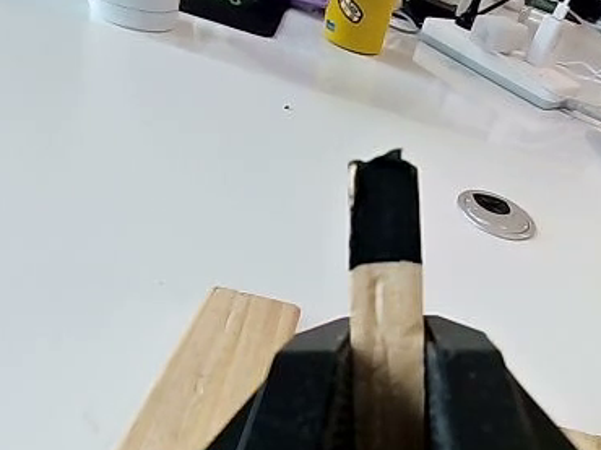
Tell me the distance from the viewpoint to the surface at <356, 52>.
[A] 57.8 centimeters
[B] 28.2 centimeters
[A] 57.8 centimeters
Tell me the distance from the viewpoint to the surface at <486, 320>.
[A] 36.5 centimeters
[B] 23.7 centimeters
[B] 23.7 centimeters
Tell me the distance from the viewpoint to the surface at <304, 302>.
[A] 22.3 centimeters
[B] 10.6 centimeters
[A] 22.3 centimeters
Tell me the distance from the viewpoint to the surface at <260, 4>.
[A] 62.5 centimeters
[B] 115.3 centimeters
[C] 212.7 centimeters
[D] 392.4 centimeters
[A] 62.5 centimeters
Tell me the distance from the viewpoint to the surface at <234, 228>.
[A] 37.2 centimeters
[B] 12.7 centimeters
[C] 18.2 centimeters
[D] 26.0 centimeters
[D] 26.0 centimeters
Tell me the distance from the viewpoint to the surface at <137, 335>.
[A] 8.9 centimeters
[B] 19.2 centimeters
[B] 19.2 centimeters
